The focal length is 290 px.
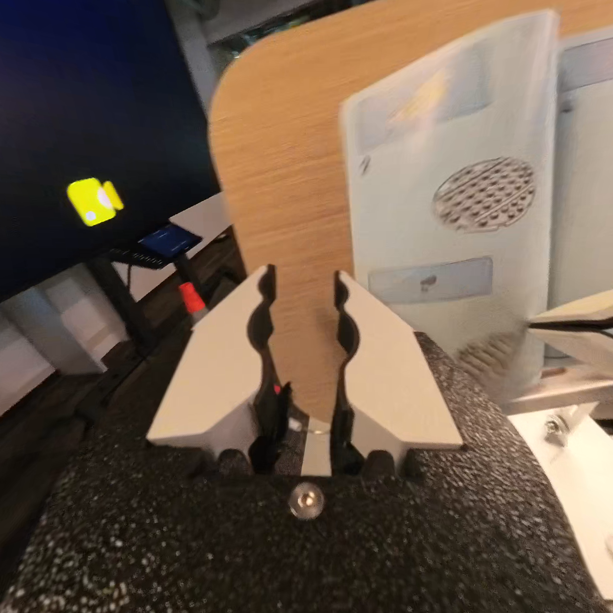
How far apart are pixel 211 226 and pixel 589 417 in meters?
4.461

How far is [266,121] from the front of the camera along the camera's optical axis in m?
0.154

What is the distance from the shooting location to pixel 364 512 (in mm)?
49

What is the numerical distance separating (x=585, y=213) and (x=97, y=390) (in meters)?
1.331

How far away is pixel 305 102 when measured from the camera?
151mm

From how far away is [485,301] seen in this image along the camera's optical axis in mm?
153

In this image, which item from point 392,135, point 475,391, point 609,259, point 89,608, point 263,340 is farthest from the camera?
point 609,259

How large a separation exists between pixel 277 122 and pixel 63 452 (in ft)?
6.477

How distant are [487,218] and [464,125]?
0.144 feet

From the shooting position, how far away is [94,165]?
96.7 centimetres

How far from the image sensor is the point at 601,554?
22.5 centimetres

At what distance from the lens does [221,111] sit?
0.501ft

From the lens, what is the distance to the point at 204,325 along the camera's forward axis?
9.5 cm

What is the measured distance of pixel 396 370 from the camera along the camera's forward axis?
0.264ft

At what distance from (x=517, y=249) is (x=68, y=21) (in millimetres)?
1495

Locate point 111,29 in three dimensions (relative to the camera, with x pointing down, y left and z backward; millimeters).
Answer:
(-1065, 749, -1074)

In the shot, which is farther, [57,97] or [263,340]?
[57,97]

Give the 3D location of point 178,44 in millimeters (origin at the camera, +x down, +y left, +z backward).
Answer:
(-1340, 657, -1436)

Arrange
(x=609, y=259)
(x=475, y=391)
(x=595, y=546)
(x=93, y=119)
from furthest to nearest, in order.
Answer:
(x=93, y=119), (x=595, y=546), (x=609, y=259), (x=475, y=391)

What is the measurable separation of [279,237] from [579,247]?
17.1cm

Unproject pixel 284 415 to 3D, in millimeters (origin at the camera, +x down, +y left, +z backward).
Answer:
(100, 20, -263)

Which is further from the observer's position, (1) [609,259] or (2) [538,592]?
(1) [609,259]

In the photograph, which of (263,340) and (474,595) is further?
(263,340)
